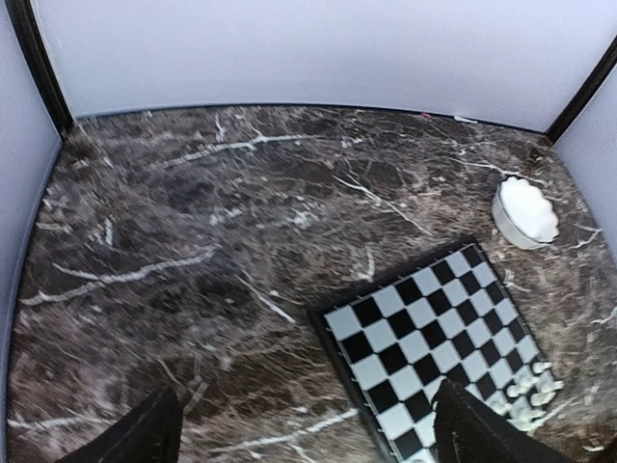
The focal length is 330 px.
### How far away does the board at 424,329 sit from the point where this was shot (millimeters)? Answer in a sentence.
The camera is separated from the board at 424,329 by 369 mm.

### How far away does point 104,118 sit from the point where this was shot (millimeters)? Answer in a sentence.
The camera is separated from point 104,118 by 505 mm.

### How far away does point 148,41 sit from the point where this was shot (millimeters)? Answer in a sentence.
The camera is separated from point 148,41 by 436 mm.

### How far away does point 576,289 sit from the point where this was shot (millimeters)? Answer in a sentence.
The camera is separated from point 576,289 by 450 mm.

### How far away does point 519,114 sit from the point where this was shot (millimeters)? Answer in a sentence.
The camera is separated from point 519,114 by 668 mm.

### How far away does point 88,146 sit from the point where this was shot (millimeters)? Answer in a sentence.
The camera is separated from point 88,146 by 469 mm.

